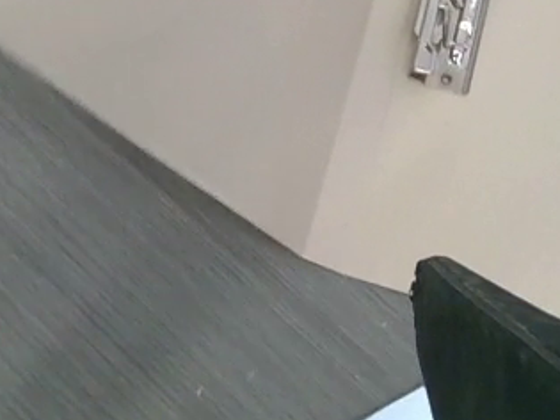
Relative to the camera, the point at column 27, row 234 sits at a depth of 0.334 metres.
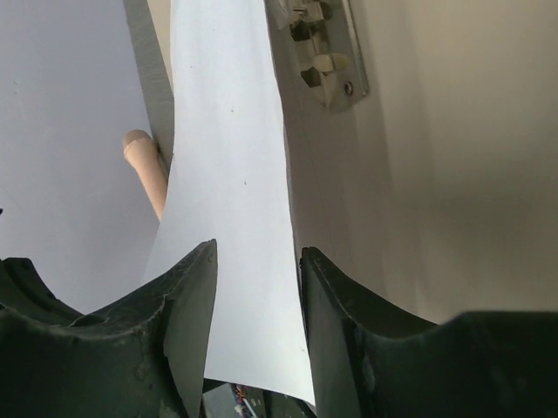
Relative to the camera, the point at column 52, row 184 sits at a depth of 0.579 metres.
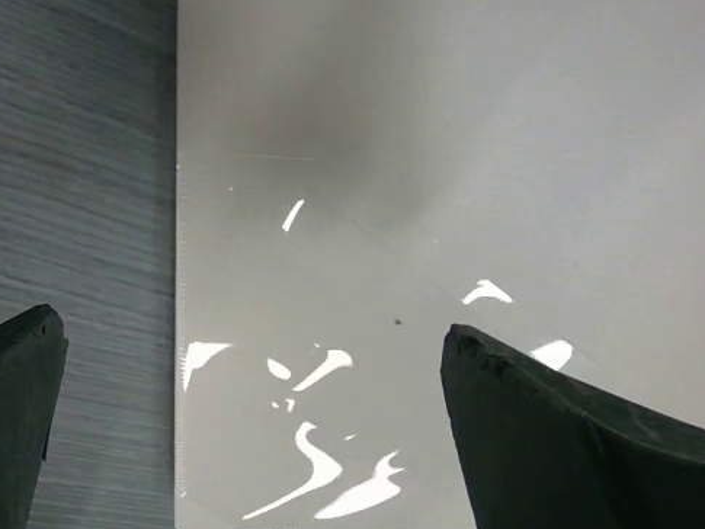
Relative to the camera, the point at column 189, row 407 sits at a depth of 0.226 metres.
